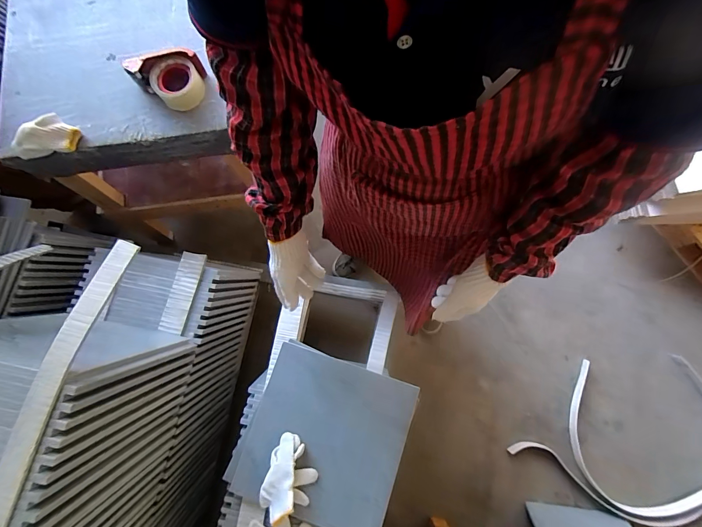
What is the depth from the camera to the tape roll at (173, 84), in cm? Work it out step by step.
Edge pixels: (160, 61), (195, 107)
Real span parallel to the image plane ≈ 11.8 cm
Apparent span = √((195 − 160)² + (107 − 61)²) = 58 px
Focal length ≈ 340 px
Distance from the camera = focal length × real span ÷ apparent span = 340 × 11.8 ÷ 58 = 69.2 cm
